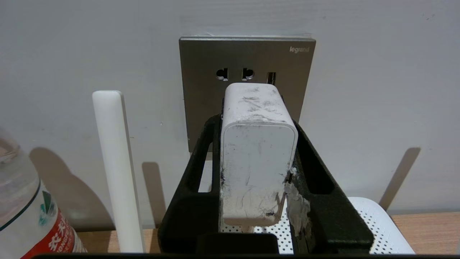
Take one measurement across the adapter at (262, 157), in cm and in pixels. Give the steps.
Real size ≈ 2.9 cm
Edges: (220, 156), (293, 158)
Apparent size = sqrt((293 - 220)^2 + (158 - 156)^2) = 73 px
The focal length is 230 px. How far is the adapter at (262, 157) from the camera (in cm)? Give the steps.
Distance = focal length * real size / apparent size = 230 * 2.9 / 73 = 9.1 cm
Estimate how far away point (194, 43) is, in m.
0.148
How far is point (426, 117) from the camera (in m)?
0.208
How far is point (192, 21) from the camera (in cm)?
15.1
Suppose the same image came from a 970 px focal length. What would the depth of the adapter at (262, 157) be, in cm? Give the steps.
Distance = focal length * real size / apparent size = 970 * 2.9 / 73 = 38.5 cm
